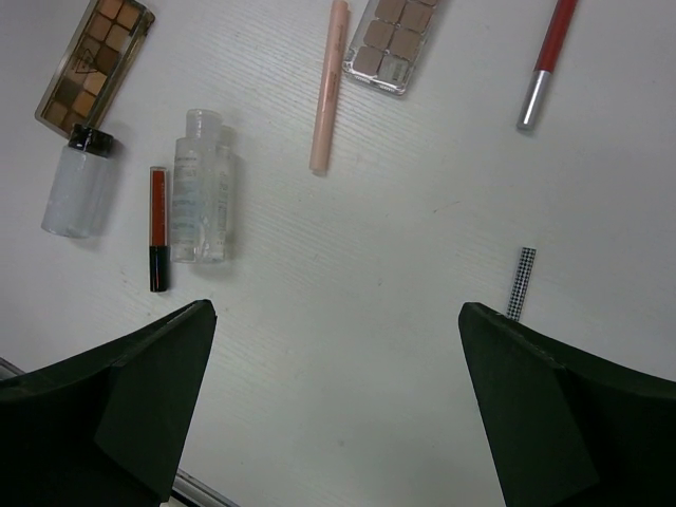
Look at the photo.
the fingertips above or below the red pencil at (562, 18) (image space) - Below.
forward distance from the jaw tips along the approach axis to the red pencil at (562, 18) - 9.0 inches.
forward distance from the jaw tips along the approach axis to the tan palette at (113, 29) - 11.3 inches.
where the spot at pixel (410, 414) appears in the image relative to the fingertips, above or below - Below.
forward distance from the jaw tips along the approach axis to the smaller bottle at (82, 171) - 7.1 inches.
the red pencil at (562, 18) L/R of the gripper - Right.
